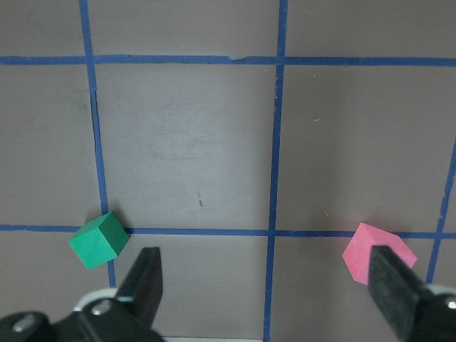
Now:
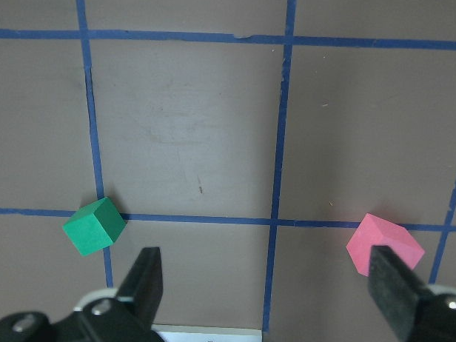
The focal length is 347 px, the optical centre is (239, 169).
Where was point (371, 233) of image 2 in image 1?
[366, 241]
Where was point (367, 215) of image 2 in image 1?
[361, 224]
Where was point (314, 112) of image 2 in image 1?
[307, 127]
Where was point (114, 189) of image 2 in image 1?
[118, 205]
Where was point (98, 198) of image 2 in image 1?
[103, 213]
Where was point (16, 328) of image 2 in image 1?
on the gripper
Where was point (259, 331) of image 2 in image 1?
[260, 341]
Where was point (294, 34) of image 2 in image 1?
[286, 55]
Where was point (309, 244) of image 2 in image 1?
[307, 254]
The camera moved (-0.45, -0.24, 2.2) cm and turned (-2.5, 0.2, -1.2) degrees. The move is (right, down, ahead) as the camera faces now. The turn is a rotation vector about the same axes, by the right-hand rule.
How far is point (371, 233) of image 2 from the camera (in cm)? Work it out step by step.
Match in image 1: (366, 241)
Lens distortion: small
Corrected for the turn = (366, 241) rotated by (2.5, -0.2, 1.2) degrees = (362, 228)
Parallax in x = 362 - 371 = -9 px, too small to triangulate
Estimated depth ≈ 44.5 cm
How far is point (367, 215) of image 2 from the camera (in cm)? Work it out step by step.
Match in image 1: (361, 224)
Lens distortion: small
Corrected for the turn = (361, 224) rotated by (2.5, -0.2, 1.2) degrees = (358, 211)
Parallax in x = 358 - 367 = -9 px, too small to triangulate
Estimated depth ≈ 47.4 cm
